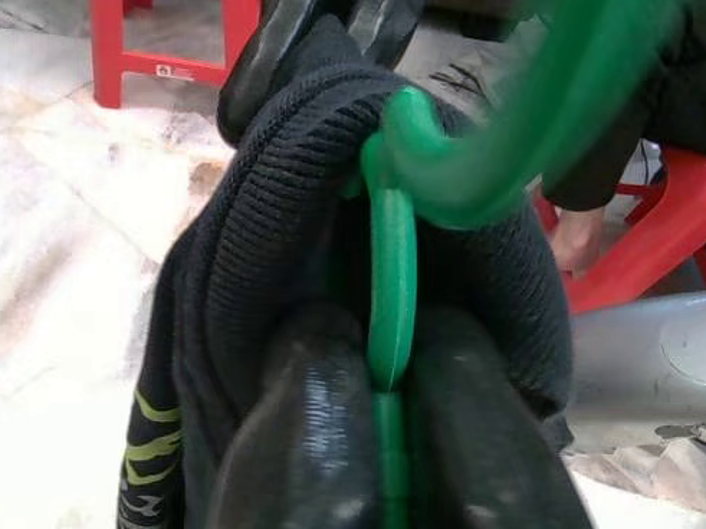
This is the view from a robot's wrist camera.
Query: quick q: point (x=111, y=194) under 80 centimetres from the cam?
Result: No
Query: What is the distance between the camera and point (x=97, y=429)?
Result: I'd say 82.9 centimetres.
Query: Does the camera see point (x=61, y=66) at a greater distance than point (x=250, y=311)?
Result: Yes
